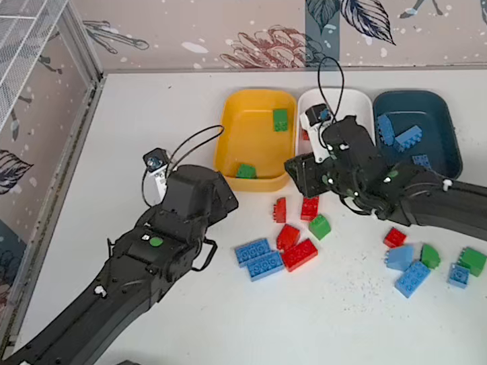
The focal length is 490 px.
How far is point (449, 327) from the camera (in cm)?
83.9
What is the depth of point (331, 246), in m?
0.93
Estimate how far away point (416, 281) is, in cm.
87.9
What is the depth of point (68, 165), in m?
1.11
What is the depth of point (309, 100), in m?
1.10
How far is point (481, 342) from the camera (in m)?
0.82
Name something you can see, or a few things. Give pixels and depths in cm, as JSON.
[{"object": "blue lego", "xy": [387, 130], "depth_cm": 107.2}, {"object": "green lego", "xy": [467, 256], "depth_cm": 89.5}]
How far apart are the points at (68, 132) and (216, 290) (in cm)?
57.2
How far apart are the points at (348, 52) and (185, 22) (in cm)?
40.9
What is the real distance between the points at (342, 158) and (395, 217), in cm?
11.0
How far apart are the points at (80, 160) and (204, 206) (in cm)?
53.9
